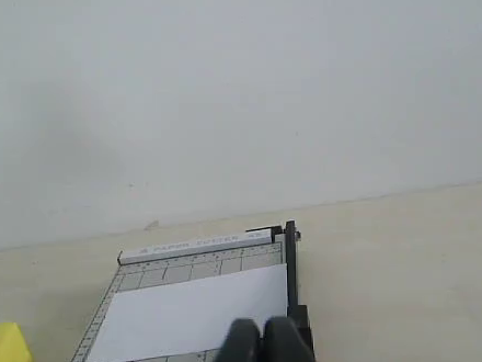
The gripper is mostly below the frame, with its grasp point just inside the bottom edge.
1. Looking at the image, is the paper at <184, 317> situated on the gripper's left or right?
Looks like left.
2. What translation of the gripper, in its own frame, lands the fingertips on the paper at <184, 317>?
Go 0.063 m left, 0.171 m down and 0.294 m forward.
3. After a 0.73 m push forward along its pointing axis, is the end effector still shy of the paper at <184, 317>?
Nope
